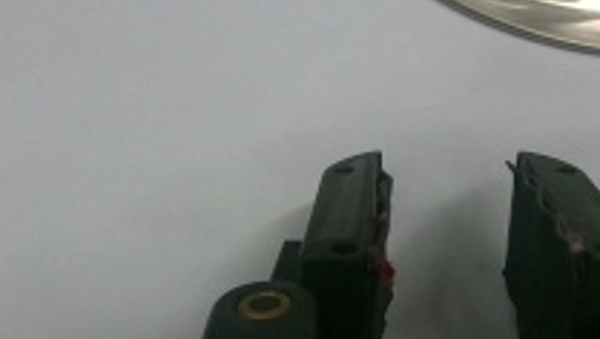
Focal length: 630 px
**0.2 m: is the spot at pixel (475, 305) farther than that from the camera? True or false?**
False

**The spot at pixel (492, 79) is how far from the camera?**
About 12.9 cm

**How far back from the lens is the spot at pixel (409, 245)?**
About 11.2 cm

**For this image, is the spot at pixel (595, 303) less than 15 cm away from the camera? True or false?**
True

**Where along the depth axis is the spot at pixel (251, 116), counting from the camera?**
About 13.4 cm

